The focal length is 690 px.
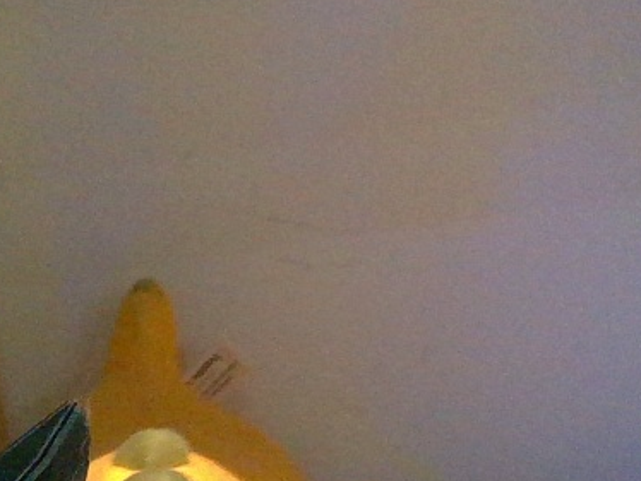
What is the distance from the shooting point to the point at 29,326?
1.169 ft

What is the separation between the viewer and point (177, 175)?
0.363m

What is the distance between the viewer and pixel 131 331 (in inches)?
13.52

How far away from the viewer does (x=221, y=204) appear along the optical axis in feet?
1.199

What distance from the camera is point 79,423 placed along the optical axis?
0.318ft
